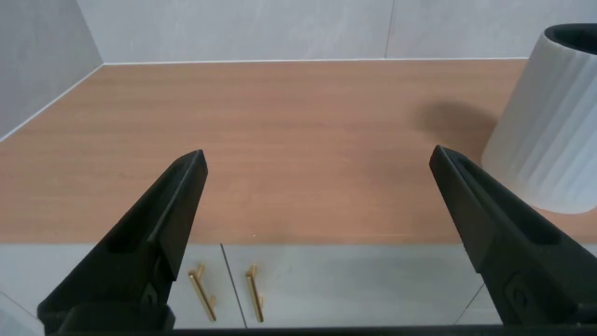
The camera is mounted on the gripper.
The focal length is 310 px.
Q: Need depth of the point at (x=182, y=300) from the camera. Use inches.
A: 18.5 in
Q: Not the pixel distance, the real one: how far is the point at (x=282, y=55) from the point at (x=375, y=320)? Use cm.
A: 67.7 cm
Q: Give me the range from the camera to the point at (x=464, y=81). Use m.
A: 0.721 m
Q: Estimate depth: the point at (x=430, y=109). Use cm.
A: 61.9 cm
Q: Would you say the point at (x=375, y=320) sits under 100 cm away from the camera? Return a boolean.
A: true
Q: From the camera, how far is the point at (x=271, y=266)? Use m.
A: 0.411 m
